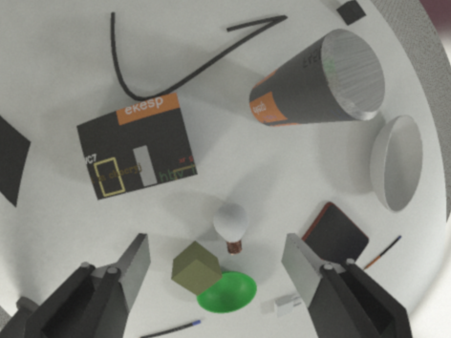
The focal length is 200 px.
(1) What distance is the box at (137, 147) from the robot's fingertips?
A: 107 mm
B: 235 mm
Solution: A: 107 mm
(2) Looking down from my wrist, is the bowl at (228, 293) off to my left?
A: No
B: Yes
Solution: A: No
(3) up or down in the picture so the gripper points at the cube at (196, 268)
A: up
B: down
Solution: B: down
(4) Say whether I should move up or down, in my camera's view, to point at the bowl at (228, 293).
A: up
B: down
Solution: B: down
